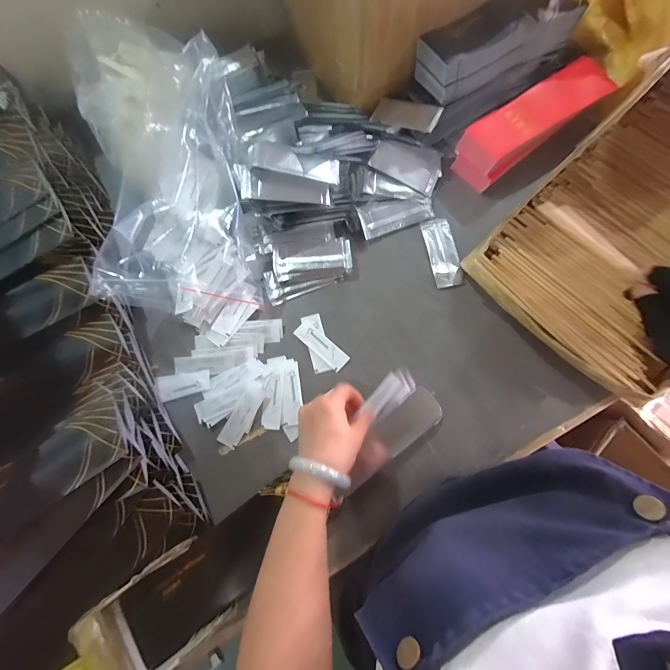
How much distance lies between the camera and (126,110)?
0.517m

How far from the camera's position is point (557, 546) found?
21.3cm

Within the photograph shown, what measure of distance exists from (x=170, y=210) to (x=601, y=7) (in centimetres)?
83.4

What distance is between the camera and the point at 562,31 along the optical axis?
527 mm

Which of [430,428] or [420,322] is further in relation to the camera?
[420,322]

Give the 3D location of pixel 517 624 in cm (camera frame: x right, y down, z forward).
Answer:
(10.3, 16.4, 17.9)

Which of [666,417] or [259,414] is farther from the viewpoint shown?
[666,417]

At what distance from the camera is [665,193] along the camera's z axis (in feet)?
1.529

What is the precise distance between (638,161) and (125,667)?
94.1 cm

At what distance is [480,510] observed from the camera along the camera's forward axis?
0.275m

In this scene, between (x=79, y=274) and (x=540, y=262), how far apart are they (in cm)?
67.6

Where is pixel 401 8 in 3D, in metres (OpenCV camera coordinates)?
(0.096, -0.470, 0.457)

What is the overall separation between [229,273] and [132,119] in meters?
0.310

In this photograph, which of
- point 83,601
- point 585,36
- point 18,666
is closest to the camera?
point 18,666

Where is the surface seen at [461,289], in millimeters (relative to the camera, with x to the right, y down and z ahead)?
(203, -73, 508)

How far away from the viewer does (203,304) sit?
0.485 m

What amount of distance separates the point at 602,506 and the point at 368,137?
0.575 meters

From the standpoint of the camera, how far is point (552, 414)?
455 millimetres

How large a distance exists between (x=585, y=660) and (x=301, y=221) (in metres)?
0.517

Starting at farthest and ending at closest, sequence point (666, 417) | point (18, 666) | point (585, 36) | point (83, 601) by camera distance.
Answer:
point (666, 417) → point (585, 36) → point (83, 601) → point (18, 666)

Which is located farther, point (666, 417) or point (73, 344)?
point (666, 417)

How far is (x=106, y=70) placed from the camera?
0.519 m

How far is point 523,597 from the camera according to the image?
0.610 feet
